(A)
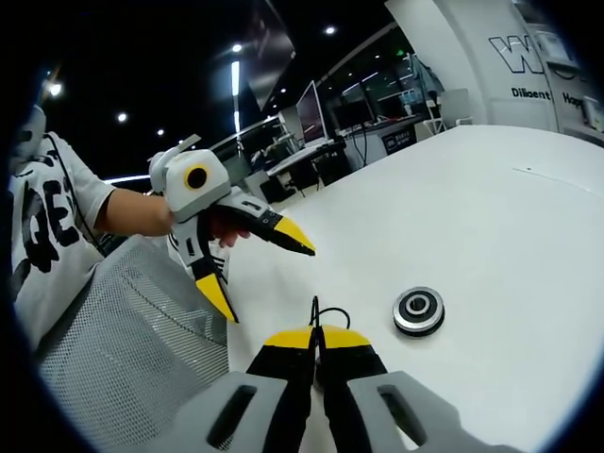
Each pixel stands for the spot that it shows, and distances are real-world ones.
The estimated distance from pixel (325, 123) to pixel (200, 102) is 3.45 m.
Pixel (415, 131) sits 1.72 m from the camera.
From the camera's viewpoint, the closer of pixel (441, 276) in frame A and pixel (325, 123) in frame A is pixel (441, 276) in frame A.
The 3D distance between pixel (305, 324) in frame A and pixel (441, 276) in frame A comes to 0.15 m.
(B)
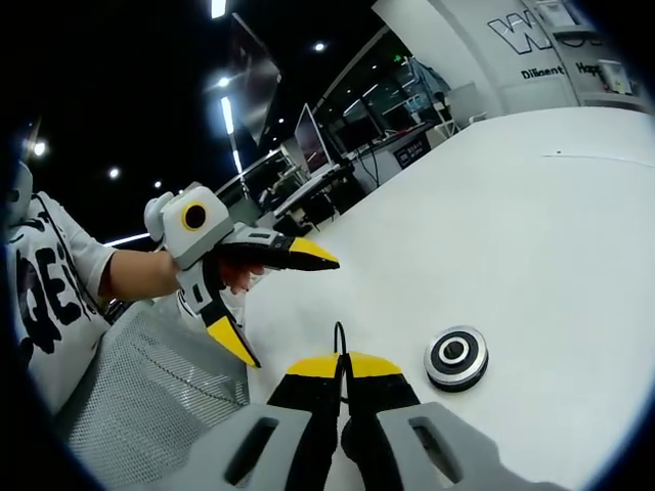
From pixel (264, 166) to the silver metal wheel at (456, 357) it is 4.63 m.
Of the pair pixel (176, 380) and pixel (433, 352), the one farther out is pixel (176, 380).
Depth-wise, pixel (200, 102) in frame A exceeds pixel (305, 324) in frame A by 2.43 m.
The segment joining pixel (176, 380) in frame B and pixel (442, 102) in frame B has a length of 2.49 m.
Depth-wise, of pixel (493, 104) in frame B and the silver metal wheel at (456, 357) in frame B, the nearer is the silver metal wheel at (456, 357) in frame B.
